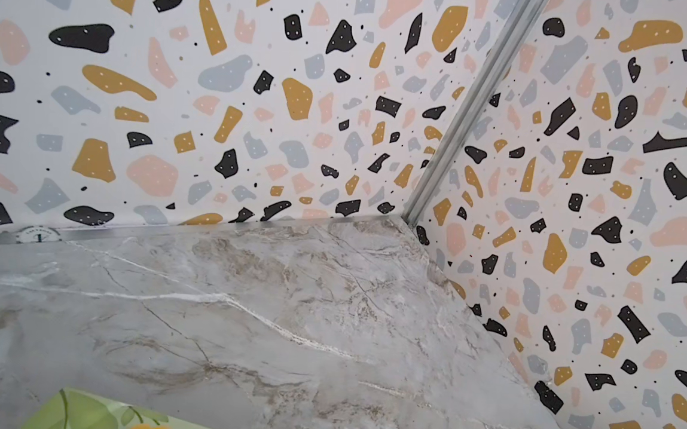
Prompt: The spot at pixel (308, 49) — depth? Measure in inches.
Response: 22.1 inches from the camera.

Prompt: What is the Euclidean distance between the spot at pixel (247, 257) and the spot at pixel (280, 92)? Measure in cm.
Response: Close to 21.3 centimeters.

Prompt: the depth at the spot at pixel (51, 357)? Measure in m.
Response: It's 0.406 meters away.

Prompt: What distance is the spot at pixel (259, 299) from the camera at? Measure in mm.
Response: Looks like 543 millimeters.

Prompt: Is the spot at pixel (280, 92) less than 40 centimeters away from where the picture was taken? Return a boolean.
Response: False

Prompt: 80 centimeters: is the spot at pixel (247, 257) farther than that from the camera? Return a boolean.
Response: False

